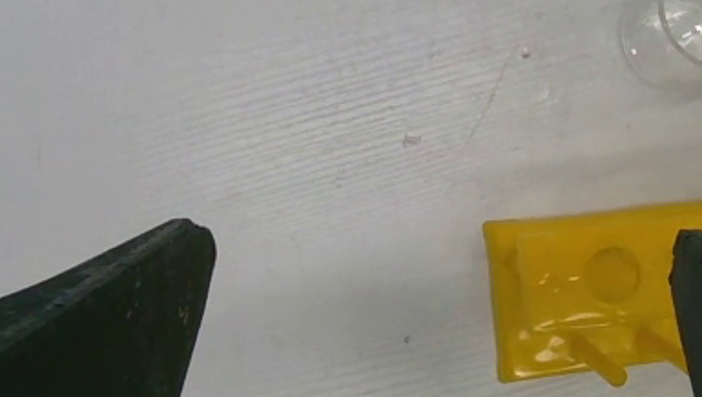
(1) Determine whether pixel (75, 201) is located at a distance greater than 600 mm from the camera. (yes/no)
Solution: No
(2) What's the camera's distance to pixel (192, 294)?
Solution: 148 mm
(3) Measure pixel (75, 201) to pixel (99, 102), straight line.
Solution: 49 mm
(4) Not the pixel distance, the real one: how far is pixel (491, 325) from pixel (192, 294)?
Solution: 264 mm
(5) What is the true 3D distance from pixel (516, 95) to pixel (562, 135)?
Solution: 31 mm
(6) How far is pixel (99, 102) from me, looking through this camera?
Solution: 399 mm
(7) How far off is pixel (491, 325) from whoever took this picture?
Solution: 388 mm
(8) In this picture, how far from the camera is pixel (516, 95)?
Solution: 386 mm
